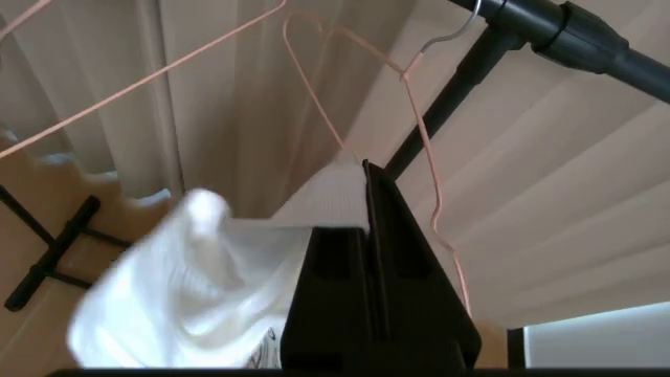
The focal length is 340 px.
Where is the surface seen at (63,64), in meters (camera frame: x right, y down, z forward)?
(-0.618, -0.292, 0.776)

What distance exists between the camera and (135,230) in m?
1.175

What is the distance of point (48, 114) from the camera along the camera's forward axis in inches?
38.13

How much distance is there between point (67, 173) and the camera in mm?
1182

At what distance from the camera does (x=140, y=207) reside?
1224 mm

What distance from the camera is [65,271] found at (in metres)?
1.057

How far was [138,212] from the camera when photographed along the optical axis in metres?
1.214

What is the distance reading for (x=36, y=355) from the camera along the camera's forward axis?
92.3cm

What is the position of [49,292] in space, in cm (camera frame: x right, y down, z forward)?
(-83.6, 30.5, 100.1)

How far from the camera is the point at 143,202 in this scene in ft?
4.007

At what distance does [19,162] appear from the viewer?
3.755ft

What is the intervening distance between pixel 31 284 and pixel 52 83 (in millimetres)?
602

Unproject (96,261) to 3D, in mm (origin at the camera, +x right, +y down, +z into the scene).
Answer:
(-765, 232, 1102)

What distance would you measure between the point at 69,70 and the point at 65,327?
0.725 metres
